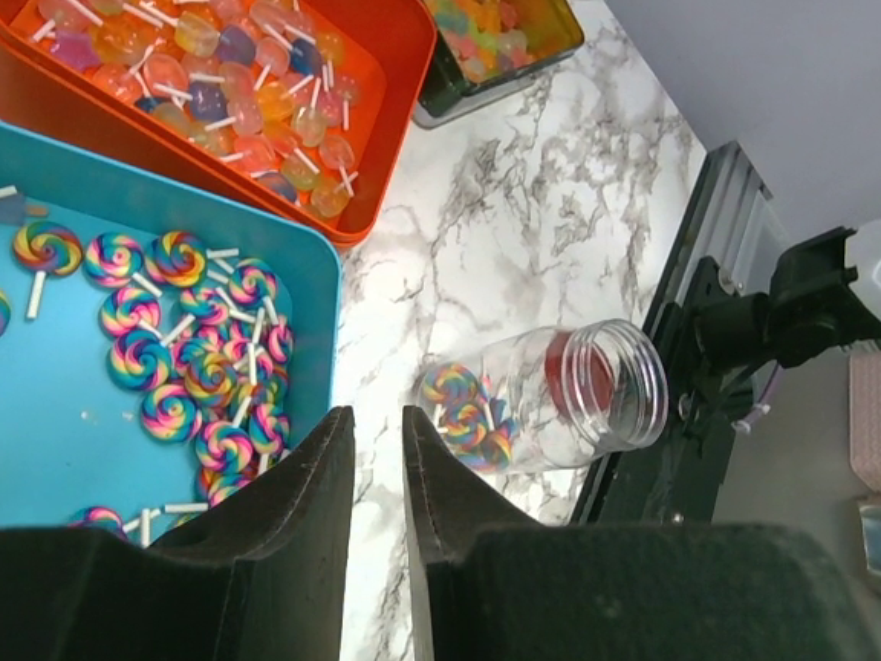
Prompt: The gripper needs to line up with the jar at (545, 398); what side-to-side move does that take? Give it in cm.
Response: right: 7.3

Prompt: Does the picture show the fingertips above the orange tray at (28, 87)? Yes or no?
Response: No

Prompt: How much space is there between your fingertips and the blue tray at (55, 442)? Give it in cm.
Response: 17.1

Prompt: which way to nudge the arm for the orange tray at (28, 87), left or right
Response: left

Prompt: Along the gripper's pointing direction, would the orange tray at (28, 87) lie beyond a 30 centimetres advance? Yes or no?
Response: No

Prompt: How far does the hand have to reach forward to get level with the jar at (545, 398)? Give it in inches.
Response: 3.0

